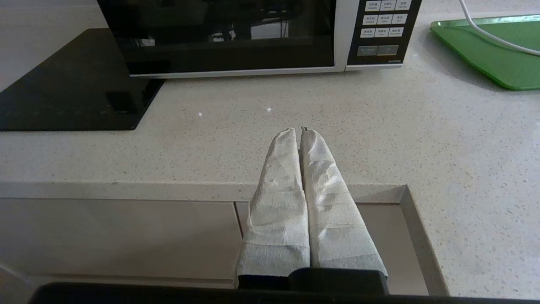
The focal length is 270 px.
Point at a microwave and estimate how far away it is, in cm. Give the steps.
Location: (184, 38)
Edge pixels: (114, 39), (409, 39)
Size in the image = 409 − 114 = 295 px
True size ≈ 49.2 cm
Depth = focal length × true size ÷ size in the image = 270 × 49.2 ÷ 295 = 45.0 cm
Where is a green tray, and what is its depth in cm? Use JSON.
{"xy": [508, 66], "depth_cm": 48.1}
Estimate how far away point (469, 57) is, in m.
0.504
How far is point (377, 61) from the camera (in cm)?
47.4
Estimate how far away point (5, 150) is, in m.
0.397
